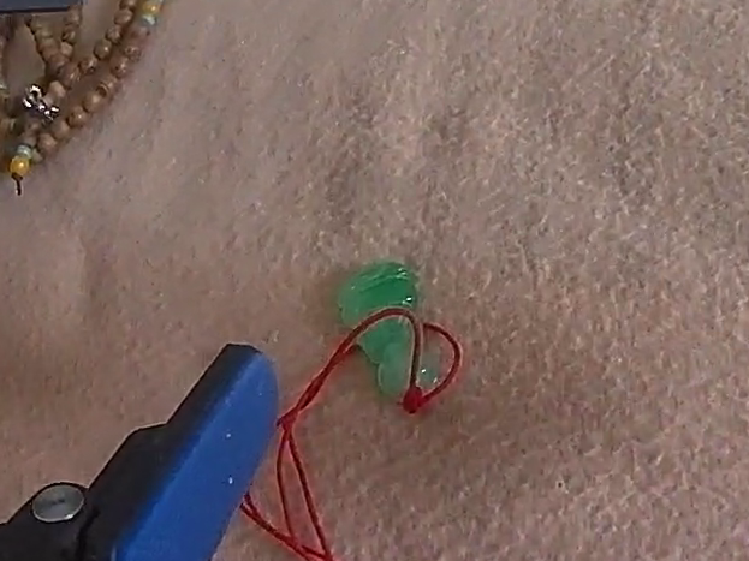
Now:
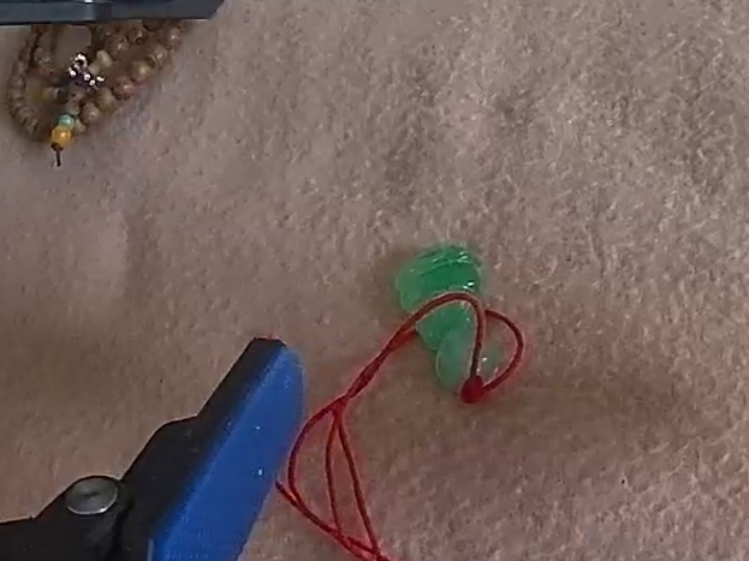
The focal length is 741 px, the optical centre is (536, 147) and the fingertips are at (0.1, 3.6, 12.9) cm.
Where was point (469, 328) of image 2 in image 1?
[408, 341]
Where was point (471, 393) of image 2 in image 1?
[412, 403]
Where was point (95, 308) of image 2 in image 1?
[56, 332]
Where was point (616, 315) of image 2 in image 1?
[548, 324]
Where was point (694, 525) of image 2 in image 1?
[631, 525]
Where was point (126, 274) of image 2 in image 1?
[84, 299]
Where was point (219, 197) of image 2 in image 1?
[170, 221]
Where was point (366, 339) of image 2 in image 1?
[311, 354]
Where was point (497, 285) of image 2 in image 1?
[434, 299]
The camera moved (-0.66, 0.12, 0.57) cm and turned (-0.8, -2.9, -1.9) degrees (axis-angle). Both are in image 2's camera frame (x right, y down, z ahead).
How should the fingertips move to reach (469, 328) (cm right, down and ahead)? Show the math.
In image 1: (408, 341)
Lens distortion: too large to triangulate
Depth by eye: about 14.0 cm
Right of the camera = (x - centre x) * depth / focal length = (469 - 536) * 14.0 / 741 = -1.3 cm
Down from the camera = (y - centre y) * depth / focal length = (328 - 147) * 14.0 / 741 = 3.4 cm
From the fingertips = (right, down, depth) - fingertips = (-1.3, 3.4, 14.0) - (0.1, 3.6, 12.9) = (-1.4, -0.2, 1.1) cm
Would the fingertips close on that exact spot? maybe
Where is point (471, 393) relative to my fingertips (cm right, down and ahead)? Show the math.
In image 1: (412, 403)
Lens distortion: too large to triangulate
Depth by eye: about 13.2 cm
Right of the camera: about -1.2 cm
Down from the camera: about 4.6 cm
From the fingertips = (right, down, depth) - fingertips = (-1.2, 4.6, 13.2) - (0.1, 3.6, 12.9) = (-1.3, 1.0, 0.3) cm
Would the fingertips close on that exact spot? yes
